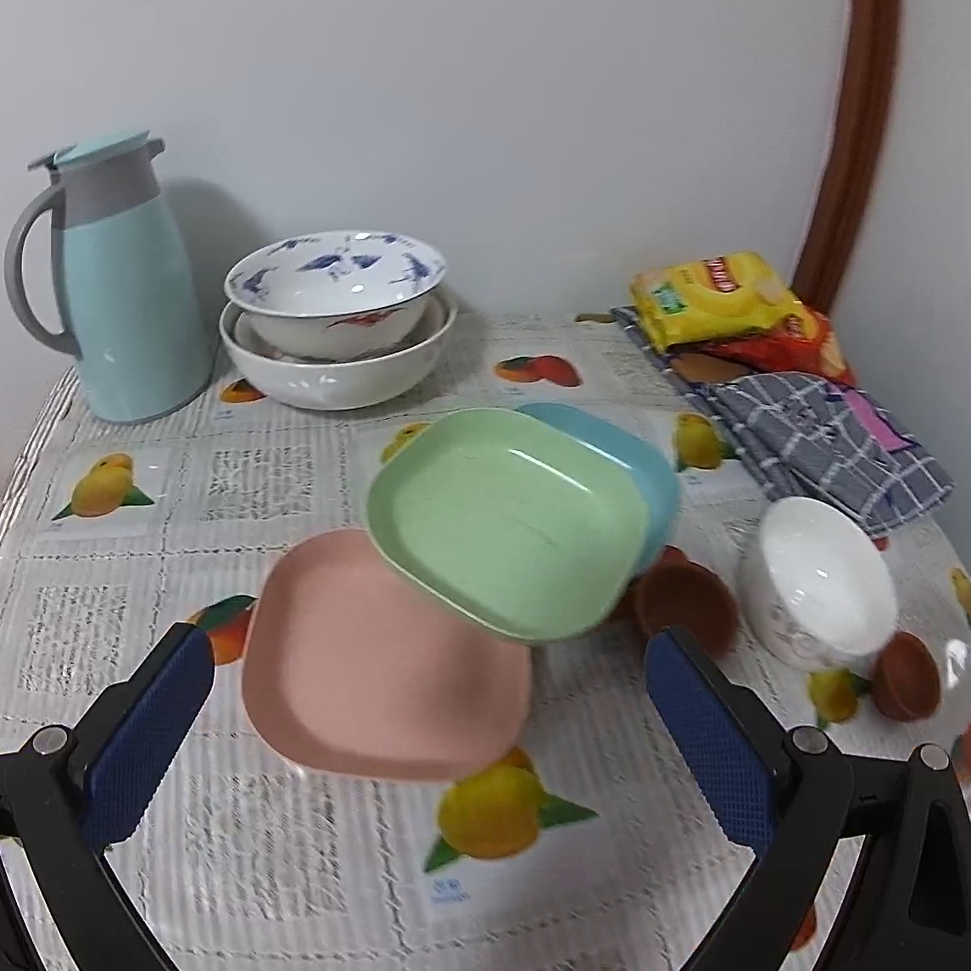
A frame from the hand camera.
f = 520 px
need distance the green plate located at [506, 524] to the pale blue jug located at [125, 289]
Approximately 32.5 cm.
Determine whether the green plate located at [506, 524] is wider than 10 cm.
yes
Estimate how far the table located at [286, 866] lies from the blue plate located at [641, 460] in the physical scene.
Just about 34.5 cm.
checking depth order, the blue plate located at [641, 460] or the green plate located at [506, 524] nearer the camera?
Pretty sure it's the green plate.
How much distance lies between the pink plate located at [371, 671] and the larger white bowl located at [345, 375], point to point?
Roughly 19.7 cm in a straight line.
